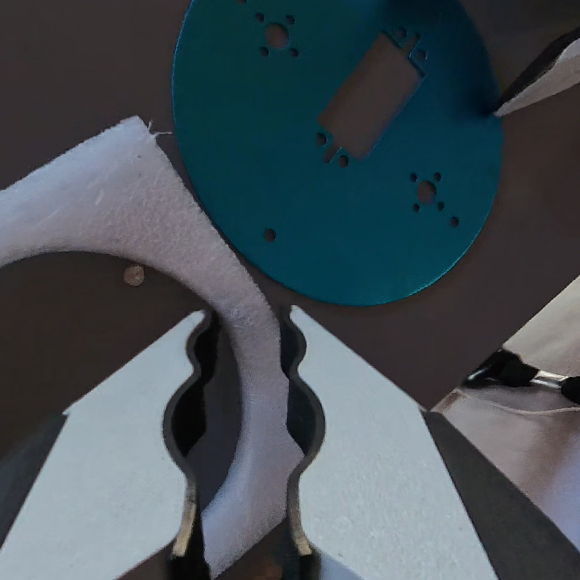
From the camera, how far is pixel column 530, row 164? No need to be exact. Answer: Roughly 21 cm.
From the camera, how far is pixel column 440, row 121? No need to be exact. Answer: Roughly 19 cm.
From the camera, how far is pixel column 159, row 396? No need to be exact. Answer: Roughly 10 cm.
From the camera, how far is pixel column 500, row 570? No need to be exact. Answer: Roughly 7 cm.
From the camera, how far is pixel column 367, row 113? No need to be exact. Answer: Roughly 18 cm.
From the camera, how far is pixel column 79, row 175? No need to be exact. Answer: Roughly 13 cm.
